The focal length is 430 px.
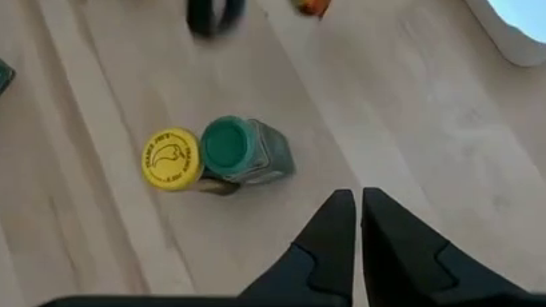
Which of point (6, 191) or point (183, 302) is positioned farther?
point (6, 191)

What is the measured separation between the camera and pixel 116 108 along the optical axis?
491mm

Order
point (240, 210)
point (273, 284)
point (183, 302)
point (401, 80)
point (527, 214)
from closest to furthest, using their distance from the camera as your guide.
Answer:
point (183, 302) < point (273, 284) < point (527, 214) < point (401, 80) < point (240, 210)

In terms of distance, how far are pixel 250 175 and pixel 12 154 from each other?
327 mm

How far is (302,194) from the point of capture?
1.358ft

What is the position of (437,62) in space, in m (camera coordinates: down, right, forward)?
(-0.086, 0.155, 0.389)

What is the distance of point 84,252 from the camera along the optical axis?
0.479 metres

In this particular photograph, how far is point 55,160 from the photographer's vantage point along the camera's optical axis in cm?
50.6

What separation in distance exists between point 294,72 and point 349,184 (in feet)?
0.410

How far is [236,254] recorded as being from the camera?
1.400 feet

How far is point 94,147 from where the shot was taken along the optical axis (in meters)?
0.493

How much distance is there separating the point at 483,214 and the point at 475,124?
79 millimetres

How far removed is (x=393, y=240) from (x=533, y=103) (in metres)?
0.358

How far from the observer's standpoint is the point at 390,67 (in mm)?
402

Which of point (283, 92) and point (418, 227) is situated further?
point (283, 92)

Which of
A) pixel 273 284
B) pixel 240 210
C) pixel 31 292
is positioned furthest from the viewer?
pixel 31 292

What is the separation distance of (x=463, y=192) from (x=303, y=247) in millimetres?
339

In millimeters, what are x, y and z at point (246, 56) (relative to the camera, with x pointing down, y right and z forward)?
(-101, -27, 451)

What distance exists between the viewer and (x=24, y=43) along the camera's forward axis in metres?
0.544

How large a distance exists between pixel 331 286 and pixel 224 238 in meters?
0.381

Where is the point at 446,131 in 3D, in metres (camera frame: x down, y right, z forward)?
(-0.020, 0.158, 0.379)

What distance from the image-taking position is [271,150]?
1.195ft

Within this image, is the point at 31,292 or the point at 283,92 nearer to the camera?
the point at 283,92
